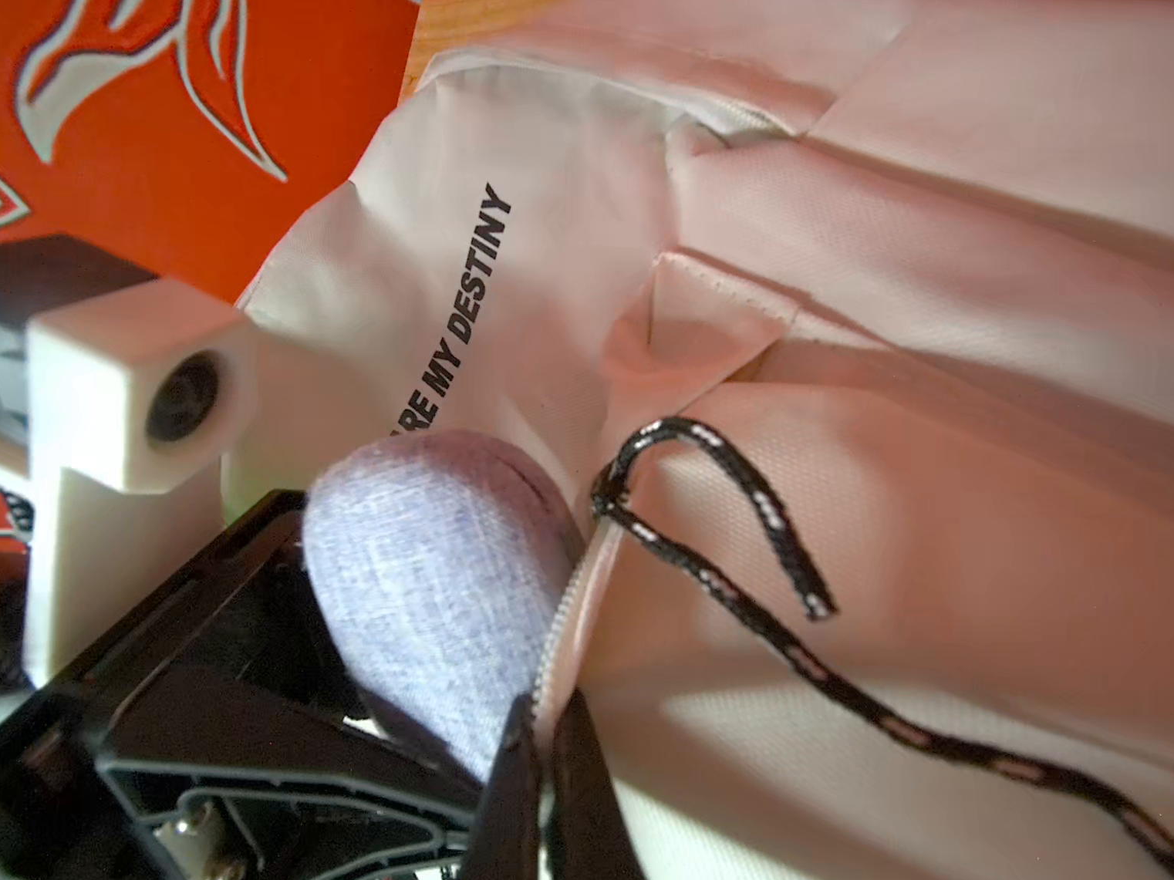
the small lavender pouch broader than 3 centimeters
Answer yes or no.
Yes
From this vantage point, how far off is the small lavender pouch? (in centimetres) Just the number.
9.8
